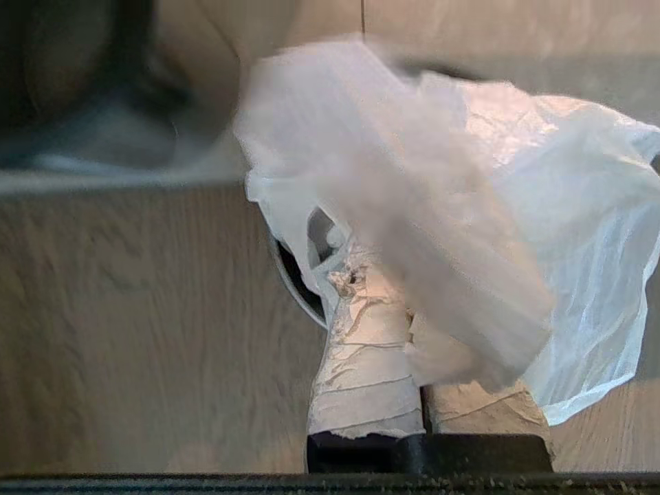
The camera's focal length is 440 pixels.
From the viewpoint of this photo, pixel column 243, row 293 is 60.4cm away.
From the viewpoint of this photo, pixel column 506, row 41 is 59.0cm away.
From the viewpoint of this photo, the wood-look floor @ column 92, row 310 is 58.0cm away.
From the viewpoint of this photo, pixel column 603, row 47 is 60.3cm away.
From the viewpoint of this photo, pixel column 163, row 388 is 61.2cm away.
From the viewpoint of this photo, pixel column 246, row 290 is 60.4cm away.
